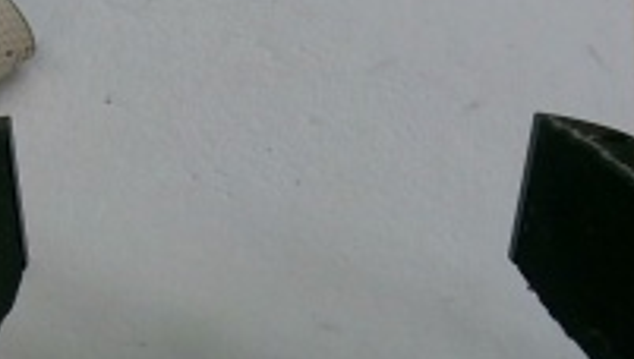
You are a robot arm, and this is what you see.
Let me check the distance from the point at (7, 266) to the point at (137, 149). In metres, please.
0.069 m
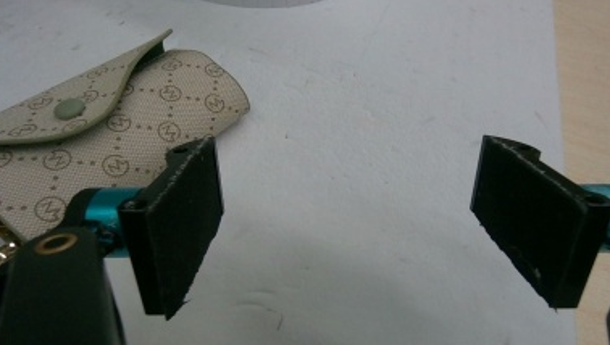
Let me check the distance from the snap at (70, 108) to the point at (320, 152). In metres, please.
0.100 m
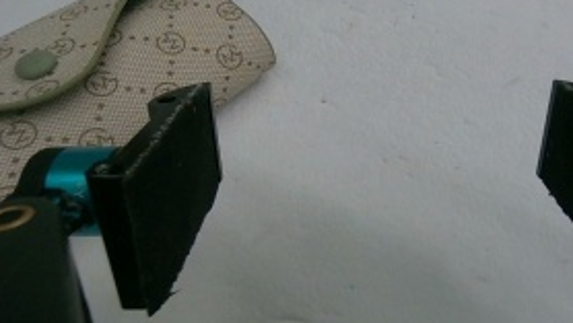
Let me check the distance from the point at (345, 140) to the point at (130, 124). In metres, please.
0.067 m
